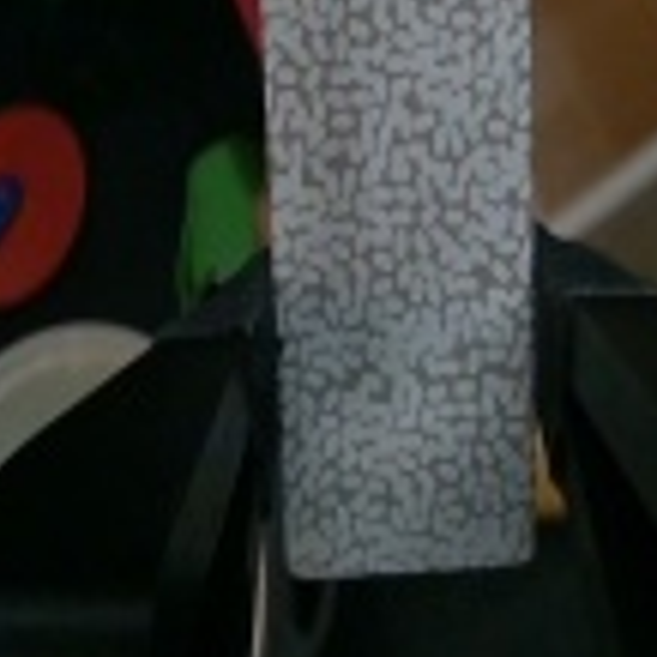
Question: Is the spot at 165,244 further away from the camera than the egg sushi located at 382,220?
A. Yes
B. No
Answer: A. Yes

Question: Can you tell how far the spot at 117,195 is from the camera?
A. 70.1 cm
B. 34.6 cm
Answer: B. 34.6 cm

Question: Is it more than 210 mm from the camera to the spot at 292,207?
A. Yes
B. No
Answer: B. No

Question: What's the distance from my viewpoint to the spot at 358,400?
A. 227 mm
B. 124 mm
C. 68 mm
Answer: B. 124 mm

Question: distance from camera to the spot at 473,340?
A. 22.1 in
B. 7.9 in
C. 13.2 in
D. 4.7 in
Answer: D. 4.7 in

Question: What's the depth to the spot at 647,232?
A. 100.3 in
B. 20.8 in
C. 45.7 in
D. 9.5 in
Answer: D. 9.5 in

